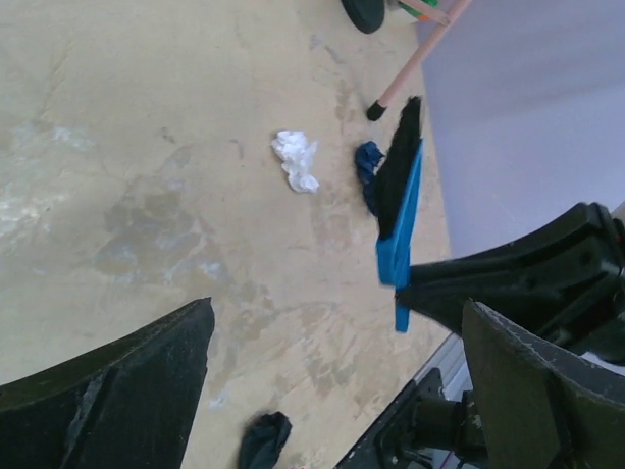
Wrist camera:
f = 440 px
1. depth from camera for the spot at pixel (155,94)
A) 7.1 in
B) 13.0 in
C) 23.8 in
B
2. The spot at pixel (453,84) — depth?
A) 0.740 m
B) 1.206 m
A
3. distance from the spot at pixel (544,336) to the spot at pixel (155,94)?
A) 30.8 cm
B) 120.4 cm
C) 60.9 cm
A
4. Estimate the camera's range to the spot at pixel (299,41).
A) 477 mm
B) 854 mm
A
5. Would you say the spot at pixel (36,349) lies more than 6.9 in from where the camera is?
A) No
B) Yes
B
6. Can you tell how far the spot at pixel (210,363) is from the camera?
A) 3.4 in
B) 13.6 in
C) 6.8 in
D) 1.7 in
B
